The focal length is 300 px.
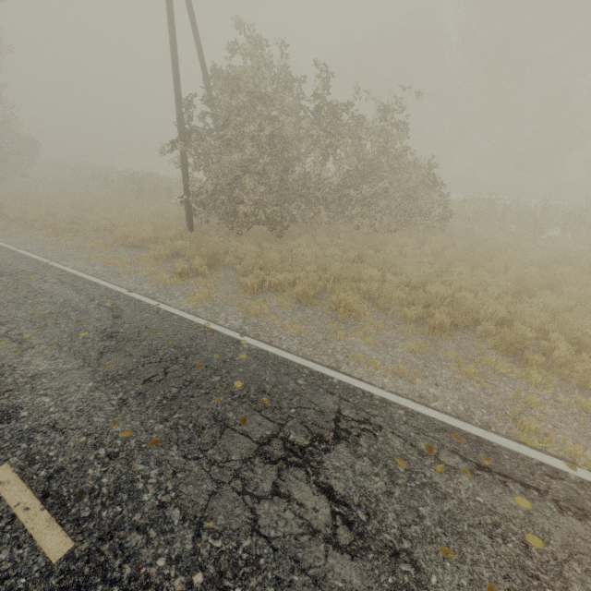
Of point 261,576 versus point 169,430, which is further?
point 169,430

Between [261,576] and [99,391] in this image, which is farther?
[99,391]

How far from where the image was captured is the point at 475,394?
492cm

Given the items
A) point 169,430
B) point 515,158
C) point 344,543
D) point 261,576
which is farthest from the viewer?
point 515,158

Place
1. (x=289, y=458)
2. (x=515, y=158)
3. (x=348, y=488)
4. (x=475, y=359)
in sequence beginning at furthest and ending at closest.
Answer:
(x=515, y=158), (x=475, y=359), (x=289, y=458), (x=348, y=488)

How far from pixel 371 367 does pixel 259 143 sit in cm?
836

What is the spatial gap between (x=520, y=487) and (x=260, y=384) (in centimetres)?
349

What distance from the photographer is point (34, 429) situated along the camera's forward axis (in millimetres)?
3822

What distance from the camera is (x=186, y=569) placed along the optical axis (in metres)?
2.60

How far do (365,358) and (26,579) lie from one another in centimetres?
498

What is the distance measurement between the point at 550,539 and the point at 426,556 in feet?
4.30

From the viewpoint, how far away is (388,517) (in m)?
3.03

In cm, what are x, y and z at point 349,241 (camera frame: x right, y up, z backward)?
(227, 227, -1240)

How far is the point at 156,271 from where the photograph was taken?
904 cm

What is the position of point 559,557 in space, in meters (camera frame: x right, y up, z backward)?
(2.48, -2.46, -2.78)

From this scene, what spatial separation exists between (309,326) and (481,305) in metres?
4.38

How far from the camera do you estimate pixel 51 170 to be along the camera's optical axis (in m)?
33.2

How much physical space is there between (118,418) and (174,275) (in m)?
5.77

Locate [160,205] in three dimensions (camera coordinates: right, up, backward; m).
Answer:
(-8.35, 5.56, -18.23)

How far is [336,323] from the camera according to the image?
6.83 meters

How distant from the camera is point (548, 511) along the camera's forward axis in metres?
3.15

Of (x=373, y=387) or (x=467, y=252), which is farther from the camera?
(x=467, y=252)
